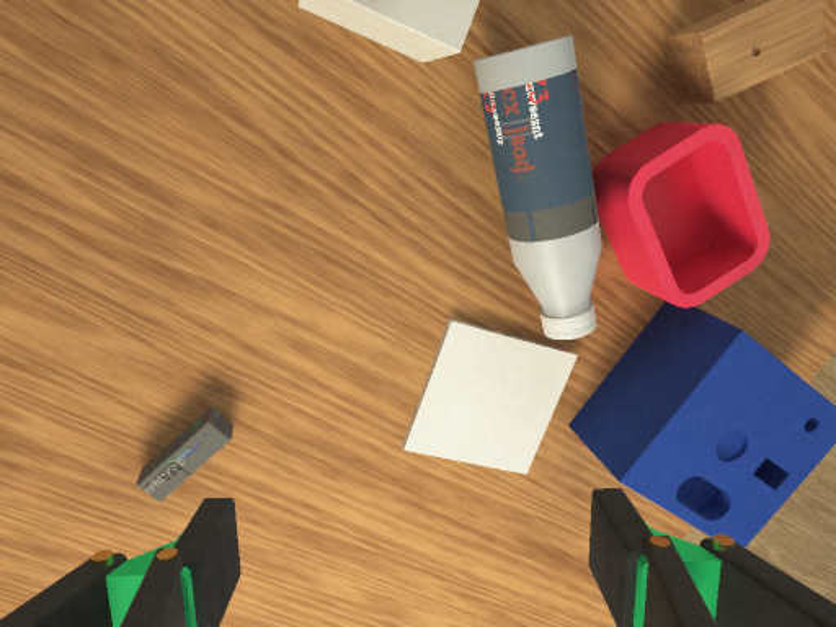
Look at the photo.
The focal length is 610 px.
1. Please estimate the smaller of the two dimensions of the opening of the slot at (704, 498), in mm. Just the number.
20
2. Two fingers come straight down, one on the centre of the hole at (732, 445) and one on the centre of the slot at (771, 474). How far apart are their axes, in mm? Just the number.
39
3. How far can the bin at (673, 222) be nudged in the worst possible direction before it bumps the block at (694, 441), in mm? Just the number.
13
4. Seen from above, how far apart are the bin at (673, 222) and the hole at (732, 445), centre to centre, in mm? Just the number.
130
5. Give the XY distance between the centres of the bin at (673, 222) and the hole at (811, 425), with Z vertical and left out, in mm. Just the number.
143
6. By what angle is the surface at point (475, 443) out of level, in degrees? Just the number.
0
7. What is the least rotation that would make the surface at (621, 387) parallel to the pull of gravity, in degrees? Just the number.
0
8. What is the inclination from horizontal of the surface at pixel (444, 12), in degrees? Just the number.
0
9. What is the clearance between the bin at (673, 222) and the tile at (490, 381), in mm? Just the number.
56
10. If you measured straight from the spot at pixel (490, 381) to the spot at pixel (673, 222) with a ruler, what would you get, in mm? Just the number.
144
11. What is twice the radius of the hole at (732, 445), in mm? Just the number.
21
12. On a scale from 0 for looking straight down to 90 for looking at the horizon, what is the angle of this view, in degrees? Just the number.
23
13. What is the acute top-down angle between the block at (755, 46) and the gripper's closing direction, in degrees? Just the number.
22
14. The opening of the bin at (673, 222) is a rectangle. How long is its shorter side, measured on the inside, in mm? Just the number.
52
